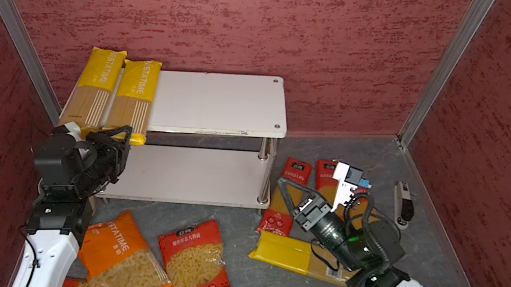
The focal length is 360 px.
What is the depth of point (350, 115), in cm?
119.4
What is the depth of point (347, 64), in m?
1.043
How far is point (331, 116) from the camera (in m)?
1.202
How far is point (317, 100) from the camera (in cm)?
114.8
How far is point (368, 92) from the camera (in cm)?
112.4
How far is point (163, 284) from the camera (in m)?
0.877
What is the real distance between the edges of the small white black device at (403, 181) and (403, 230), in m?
0.146
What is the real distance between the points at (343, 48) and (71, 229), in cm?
85.6
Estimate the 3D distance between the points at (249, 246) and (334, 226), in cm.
38.2
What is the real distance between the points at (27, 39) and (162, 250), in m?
0.683
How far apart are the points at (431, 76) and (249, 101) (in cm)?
63.4
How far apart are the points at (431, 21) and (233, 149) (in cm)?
65.9
